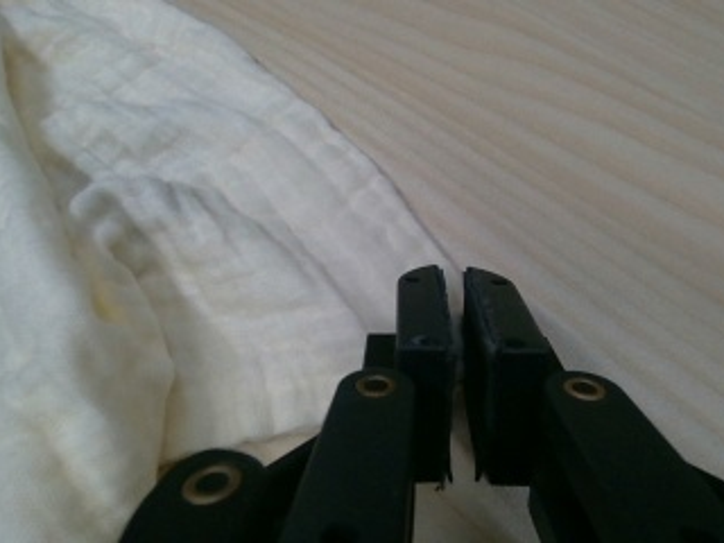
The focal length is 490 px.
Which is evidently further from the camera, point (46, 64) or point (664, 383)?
point (46, 64)

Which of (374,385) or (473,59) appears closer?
(374,385)

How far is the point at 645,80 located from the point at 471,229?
76 mm

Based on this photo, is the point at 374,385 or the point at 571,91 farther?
the point at 571,91

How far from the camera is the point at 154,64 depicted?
176mm

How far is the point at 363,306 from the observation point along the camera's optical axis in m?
0.11

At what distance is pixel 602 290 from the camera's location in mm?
115

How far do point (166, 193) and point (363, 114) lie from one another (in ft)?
0.20

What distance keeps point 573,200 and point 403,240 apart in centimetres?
4.9

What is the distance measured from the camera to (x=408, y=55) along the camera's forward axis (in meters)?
0.16

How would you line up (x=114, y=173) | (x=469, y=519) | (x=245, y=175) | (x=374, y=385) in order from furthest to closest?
(x=114, y=173) → (x=245, y=175) → (x=469, y=519) → (x=374, y=385)

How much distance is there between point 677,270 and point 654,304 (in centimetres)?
1.2

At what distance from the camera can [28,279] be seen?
0.12 m

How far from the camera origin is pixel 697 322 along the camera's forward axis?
109mm

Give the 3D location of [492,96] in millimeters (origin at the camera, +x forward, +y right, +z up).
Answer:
(145, 39, 53)

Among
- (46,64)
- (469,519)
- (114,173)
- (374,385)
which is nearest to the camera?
(374,385)

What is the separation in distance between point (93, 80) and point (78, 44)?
0.02m

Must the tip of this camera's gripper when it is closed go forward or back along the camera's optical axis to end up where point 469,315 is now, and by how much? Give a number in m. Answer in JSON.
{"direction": "back", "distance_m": 0.024}

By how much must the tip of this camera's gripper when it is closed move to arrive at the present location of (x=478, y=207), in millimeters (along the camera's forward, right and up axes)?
(18, 13, 24)

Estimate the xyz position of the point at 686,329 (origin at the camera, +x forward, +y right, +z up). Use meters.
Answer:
(0.108, 0.076, -0.013)

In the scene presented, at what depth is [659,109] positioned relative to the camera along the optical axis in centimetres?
13.6

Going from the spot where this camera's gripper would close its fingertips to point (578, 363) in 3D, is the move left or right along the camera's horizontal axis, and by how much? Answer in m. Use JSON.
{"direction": "right", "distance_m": 0.031}

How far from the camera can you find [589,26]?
0.15 m

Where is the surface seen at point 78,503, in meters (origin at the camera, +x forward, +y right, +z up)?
(0.093, -0.051, -0.042)

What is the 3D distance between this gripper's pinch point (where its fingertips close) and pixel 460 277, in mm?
8

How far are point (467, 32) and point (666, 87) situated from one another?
6.4 cm

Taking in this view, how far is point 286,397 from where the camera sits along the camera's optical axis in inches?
3.80
